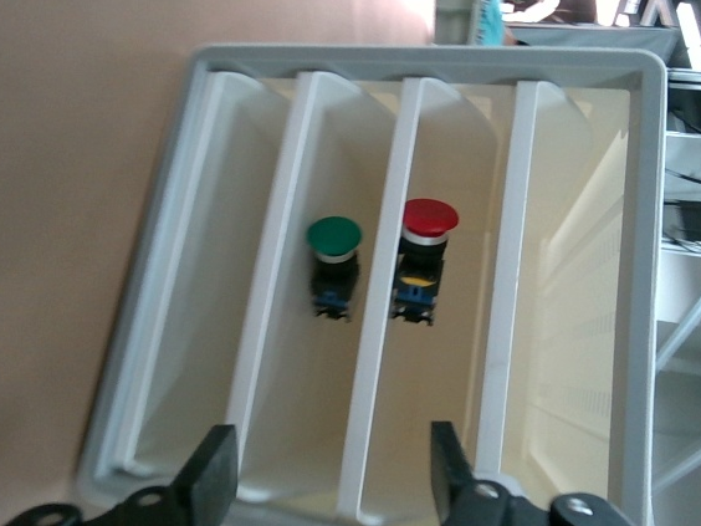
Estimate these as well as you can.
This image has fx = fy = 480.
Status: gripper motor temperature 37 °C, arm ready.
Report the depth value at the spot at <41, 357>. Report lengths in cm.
24.7cm
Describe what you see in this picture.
A gripper's two black fingers reach in over a divided plastic tray that holds a green-capped push button and a red-capped push button in the two middle compartments.
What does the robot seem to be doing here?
It seems to be sorting or picking up push buttons from a divided tray.
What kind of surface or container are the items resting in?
They are in a pale plastic tray with a grey rim, split into long compartments.
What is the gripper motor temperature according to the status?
37 °C
